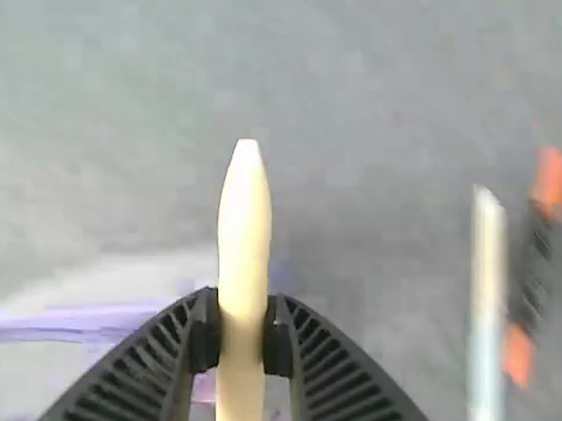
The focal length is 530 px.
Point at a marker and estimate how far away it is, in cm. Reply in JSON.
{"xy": [489, 221], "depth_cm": 35.2}
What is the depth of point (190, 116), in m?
0.427
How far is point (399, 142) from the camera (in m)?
0.384
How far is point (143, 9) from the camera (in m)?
0.474
